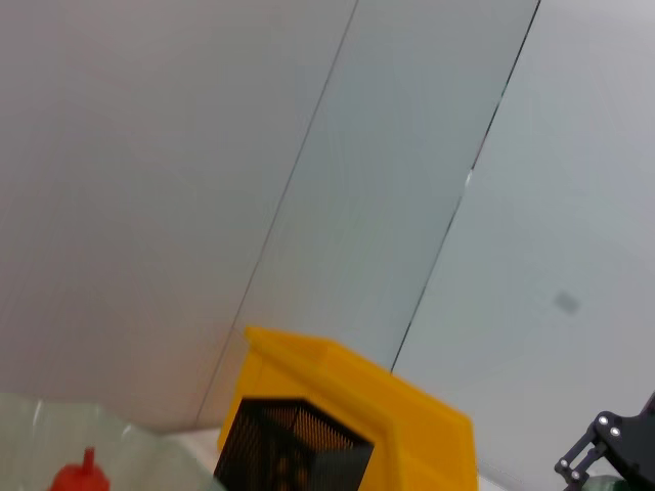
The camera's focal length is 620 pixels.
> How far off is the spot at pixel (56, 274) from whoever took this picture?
17.8in
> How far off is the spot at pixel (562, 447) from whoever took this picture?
32.8in
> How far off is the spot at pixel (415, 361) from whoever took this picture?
37.7in
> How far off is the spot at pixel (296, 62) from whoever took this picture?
22.7in
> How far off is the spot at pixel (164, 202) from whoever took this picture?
19.9in
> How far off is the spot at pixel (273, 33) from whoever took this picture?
21.3in
